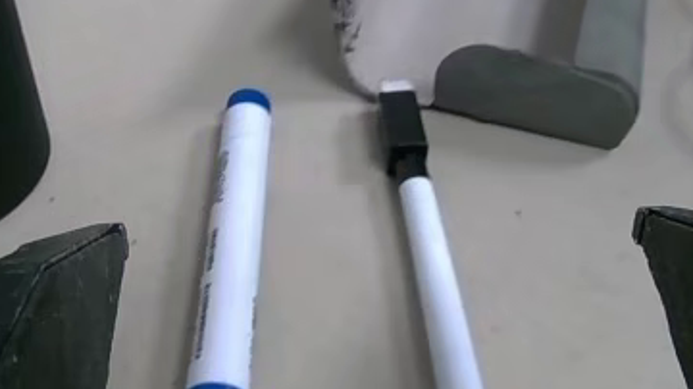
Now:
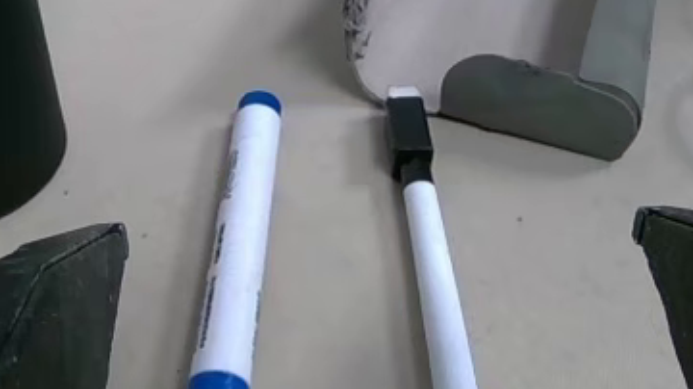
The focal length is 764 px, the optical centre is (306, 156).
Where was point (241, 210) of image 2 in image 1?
[234, 214]
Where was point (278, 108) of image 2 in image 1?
[267, 106]
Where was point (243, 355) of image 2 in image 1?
[241, 365]
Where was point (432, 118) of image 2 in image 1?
[425, 111]
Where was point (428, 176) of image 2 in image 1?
[424, 171]
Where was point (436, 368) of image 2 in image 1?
[439, 372]
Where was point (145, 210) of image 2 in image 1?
[134, 216]
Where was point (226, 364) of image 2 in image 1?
[223, 375]
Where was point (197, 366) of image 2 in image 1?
[193, 378]
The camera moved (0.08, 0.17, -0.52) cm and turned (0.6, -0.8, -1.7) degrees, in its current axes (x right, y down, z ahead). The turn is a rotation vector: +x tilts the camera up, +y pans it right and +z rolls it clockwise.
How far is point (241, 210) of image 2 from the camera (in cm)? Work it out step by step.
Match in image 1: (234, 214)
Lens distortion: small
Without the rotation = (234, 214) rotated by (-0.6, 0.8, 1.7) degrees = (243, 220)
Shift in y = 220 - 210 = 10 px
Pixels from centre = 220 - 156 = 64 px
Depth = (focal length * move down - pixels from centre * move ahead) / shift = (764 * 0.17 - 64 * (-0.52)) / 10 = (129.88 - (-33.28)) / 10 = 163.16 / 10 = 16.3 cm
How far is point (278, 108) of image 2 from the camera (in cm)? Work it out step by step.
Match in image 1: (267, 106)
Lens distortion: small
Without the rotation = (267, 106) rotated by (-0.6, 0.8, 1.7) degrees = (279, 113)
Shift in y = 113 - 108 = 5 px, too small to triangulate
Estimated depth ~ 20.0 cm
